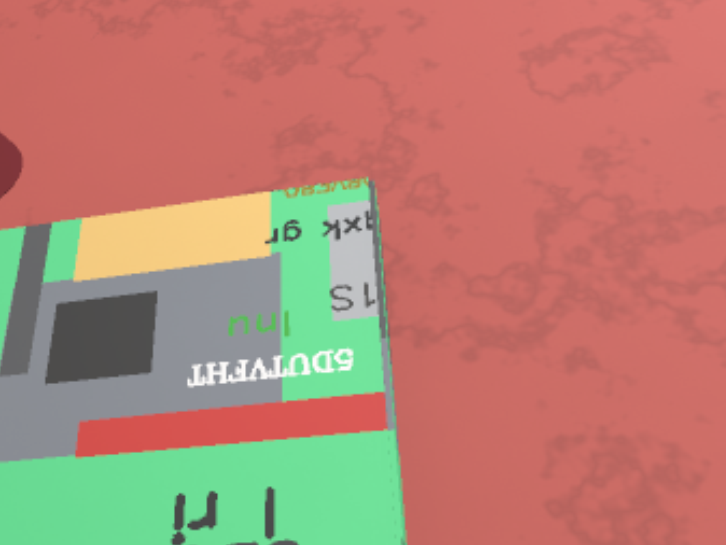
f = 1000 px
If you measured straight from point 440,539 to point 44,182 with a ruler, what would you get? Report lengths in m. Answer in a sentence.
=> From point 440,539 to point 44,182 it is 0.121 meters.
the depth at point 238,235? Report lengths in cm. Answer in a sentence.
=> In camera coordinates, point 238,235 has a depth of 18.5 centimeters.
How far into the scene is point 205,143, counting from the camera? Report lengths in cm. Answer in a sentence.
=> The camera sees point 205,143 at a depth of 21.8 centimeters.
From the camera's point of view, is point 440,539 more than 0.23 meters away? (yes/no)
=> No
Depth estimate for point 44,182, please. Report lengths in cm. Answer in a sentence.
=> Relative to the camera, point 44,182 sits at a depth of 21.7 centimeters.
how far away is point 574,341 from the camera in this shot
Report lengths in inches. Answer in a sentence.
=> Relative to the camera, point 574,341 sits at a depth of 6.9 inches.
